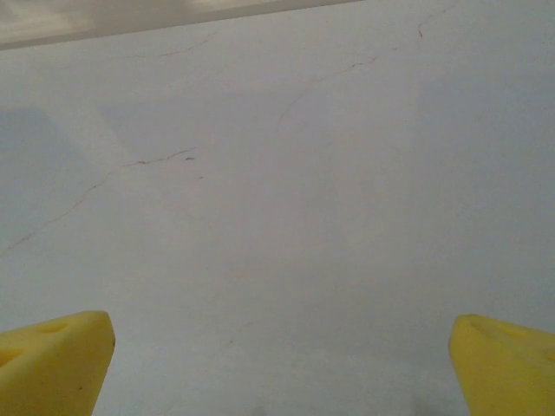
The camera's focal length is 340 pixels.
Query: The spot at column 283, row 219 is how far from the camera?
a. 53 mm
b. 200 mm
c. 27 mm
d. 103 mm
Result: b
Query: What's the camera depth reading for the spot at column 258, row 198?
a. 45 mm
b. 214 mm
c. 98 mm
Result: b
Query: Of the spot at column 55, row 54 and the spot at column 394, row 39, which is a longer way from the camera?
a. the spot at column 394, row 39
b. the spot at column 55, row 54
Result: b
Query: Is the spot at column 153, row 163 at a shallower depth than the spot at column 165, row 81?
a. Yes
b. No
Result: a
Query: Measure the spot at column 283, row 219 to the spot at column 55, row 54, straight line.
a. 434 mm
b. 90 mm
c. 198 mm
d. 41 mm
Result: a
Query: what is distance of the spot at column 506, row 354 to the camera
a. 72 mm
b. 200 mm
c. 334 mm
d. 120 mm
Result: a
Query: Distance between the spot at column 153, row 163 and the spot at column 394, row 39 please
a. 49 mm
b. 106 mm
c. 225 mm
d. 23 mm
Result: c
